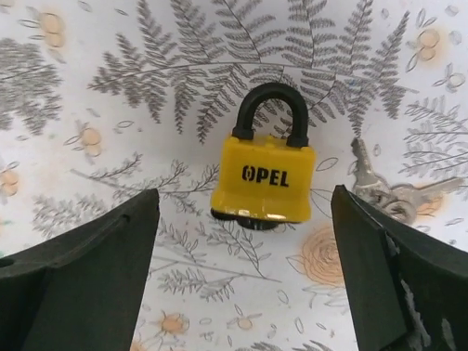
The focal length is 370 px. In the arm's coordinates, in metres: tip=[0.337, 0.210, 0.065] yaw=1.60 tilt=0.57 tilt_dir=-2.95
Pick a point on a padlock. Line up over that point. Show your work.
Padlock: pixel (262, 192)
Going straight down, the gripper lands at: (250, 179)
Offset right in the picture ≈ 0.005 m
Offset up in the picture ≈ -0.006 m
Picture right, in the arm's axes = (cos(yaw), sin(yaw)) = (cos(1.60), sin(1.60)) = (-0.029, 1.000)
Picture up, in the arm's axes = (-sin(yaw), cos(yaw)) = (-1.000, -0.029)
Move = offset right · picture right + offset up · picture up = 0.005 · (-0.029, 1.000) + (-0.006) · (-1.000, -0.029) = (0.006, 0.005) m
New position = tip + move = (0.337, 0.210) + (0.006, 0.005) = (0.343, 0.215) m
Length of the move = √(0.006² + 0.005²) = 0.008 m
Lined up before moving (within 0.02 m)? 0.008 < 0.02, so yes
